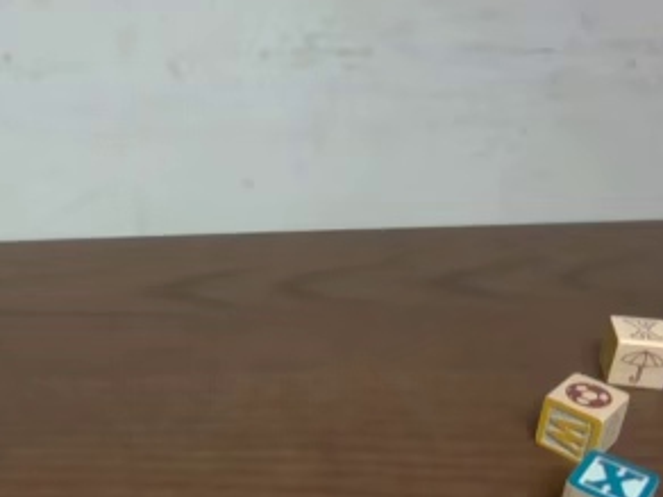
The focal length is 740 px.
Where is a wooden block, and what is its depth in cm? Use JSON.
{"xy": [582, 416], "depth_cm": 34.8}
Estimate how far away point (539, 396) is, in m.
0.410
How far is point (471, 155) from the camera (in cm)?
57.9
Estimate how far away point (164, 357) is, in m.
0.453
